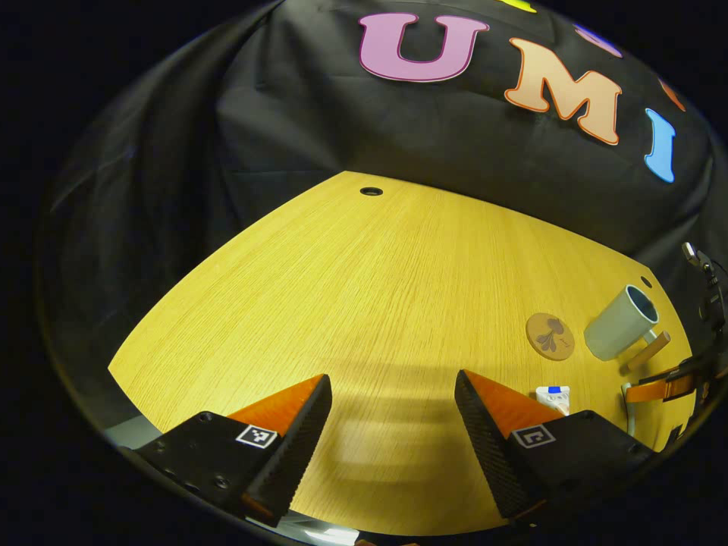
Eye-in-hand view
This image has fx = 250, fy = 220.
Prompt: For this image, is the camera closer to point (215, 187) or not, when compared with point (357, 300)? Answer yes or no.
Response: No.

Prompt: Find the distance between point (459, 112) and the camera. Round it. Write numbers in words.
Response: Seventeen inches.

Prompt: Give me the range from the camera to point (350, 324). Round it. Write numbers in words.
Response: Ten inches.

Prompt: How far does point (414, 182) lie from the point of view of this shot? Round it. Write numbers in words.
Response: Twenty-four inches.

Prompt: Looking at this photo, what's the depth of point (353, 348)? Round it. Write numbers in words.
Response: Nine inches.

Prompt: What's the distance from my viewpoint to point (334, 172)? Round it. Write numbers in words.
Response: Twenty-five inches.

